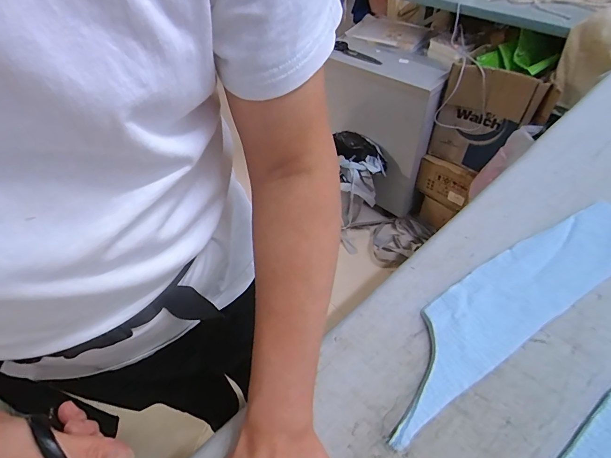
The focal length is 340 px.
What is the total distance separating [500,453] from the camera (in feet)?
1.007

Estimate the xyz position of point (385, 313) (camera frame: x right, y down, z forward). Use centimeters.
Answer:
(9.0, 9.5, 39.2)

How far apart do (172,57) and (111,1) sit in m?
0.033

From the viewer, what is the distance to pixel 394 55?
1.238 metres

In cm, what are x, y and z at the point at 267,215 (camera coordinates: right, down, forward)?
(-3.2, -1.1, 27.8)

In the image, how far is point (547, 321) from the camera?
1.243 feet

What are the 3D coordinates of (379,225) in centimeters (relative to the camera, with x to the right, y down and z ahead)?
(32.1, -1.7, 150.3)

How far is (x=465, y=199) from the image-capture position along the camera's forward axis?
4.055ft

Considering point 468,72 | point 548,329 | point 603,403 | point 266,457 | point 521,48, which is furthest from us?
point 468,72

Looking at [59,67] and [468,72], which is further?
[468,72]

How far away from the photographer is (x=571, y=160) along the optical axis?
0.545 meters

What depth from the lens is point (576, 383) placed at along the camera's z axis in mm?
344

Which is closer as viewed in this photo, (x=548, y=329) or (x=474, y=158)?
(x=548, y=329)

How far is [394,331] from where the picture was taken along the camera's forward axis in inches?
14.87

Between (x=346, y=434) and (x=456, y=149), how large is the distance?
110.6cm

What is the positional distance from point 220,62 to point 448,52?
133.4 centimetres

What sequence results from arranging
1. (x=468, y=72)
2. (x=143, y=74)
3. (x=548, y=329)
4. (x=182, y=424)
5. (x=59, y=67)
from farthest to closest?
(x=468, y=72) > (x=182, y=424) > (x=548, y=329) > (x=143, y=74) > (x=59, y=67)

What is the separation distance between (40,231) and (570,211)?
597mm

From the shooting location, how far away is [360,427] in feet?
1.055

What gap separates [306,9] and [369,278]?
1227mm

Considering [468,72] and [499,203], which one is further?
[468,72]

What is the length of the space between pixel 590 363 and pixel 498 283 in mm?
107

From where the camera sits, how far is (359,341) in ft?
1.207
